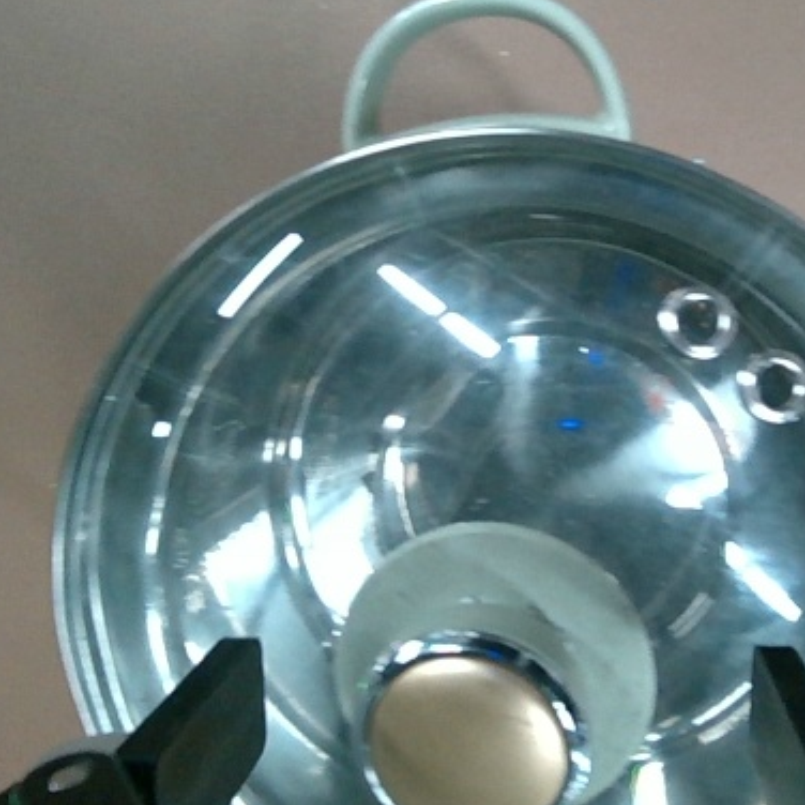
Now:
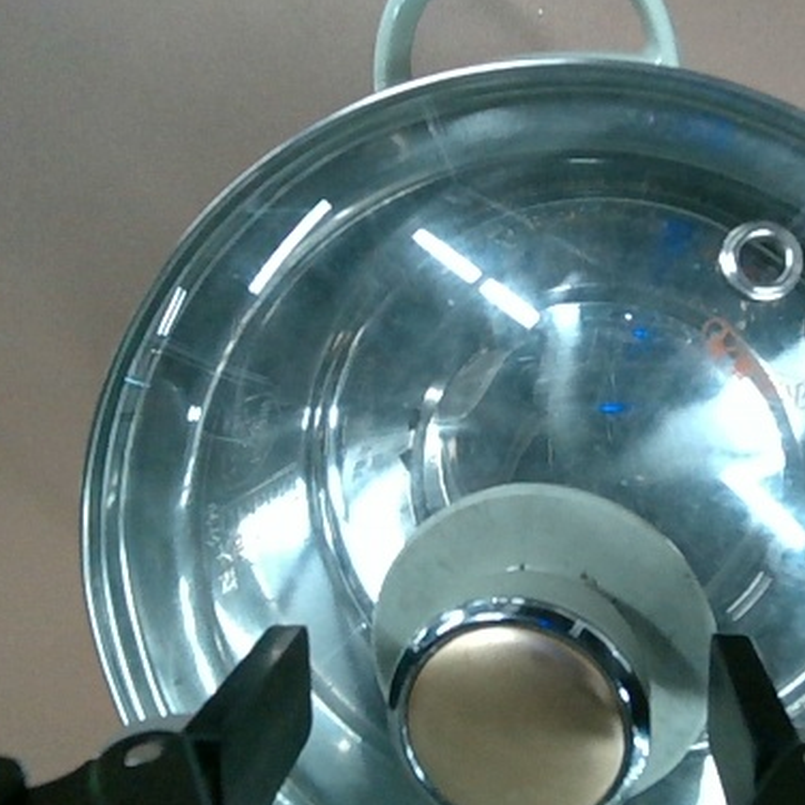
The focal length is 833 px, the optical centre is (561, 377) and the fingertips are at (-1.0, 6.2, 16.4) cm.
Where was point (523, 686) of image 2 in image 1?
[475, 712]
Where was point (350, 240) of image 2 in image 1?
[319, 279]
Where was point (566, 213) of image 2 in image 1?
[525, 251]
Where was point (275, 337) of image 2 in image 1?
[246, 370]
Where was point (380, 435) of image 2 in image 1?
[342, 458]
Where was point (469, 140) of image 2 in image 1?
[435, 195]
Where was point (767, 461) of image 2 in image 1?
[712, 482]
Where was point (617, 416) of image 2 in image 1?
[570, 443]
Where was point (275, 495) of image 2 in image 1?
[241, 518]
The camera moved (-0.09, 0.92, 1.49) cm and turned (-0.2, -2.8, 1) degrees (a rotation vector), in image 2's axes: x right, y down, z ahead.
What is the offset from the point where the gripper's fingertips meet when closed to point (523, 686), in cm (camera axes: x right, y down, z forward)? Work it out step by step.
Match in image 1: (475, 712)
Lens distortion: small
Without the rotation = (475, 712) rotated by (0.2, 2.8, -1) degrees = (522, 708)
Parallax in y = 708 - 686 = 22 px
Pixels from centre = 708 - 377 = 331 px
Depth = (focal length * move down - pixels from centre * move ahead) / parallax = (833 * 0.92 - 331 * 1.49) / 22 = (766.36 - 493.19) / 22 = 273.17 / 22 = 12.4 cm
Right of the camera = (x - centre x) * depth / focal length = (523 - 561) * 12.4 / 833 = -0.6 cm
Down from the camera = (y - centre y) * depth / focal length = (686 - 377) * 12.4 / 833 = 4.6 cm
Offset = (right, down, depth) - fingertips = (-0.6, 4.6, 12.4) - (-1.0, 6.2, 16.4) = (0.4, -1.6, -4.0) cm
Between the fingers? no
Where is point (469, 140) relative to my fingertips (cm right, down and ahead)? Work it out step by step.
Match in image 1: (435, 195)
Lens distortion: small
Without the rotation = (435, 195) rotated by (0.2, 2.8, -1) degrees = (473, 195)
Parallax in y = 195 - 140 = 55 px
Pixels from centre = 195 - 377 = -182 px
Depth = (focal length * move down - pixels from centre * move ahead) / parallax = (833 * 0.92 - (-182) * 1.49) / 55 = (766.36 - (-271.18)) / 55 = 1037.54 / 55 = 18.9 cm
Right of the camera = (x - centre x) * depth / focal length = (469 - 561) * 18.9 / 833 = -2.1 cm
Down from the camera = (y - centre y) * depth / focal length = (140 - 377) * 18.9 / 833 = -5.4 cm
Offset = (right, down, depth) - fingertips = (-2.1, -5.4, 18.9) - (-1.0, 6.2, 16.4) = (-1.1, -11.6, 2.5) cm
Between the fingers? no
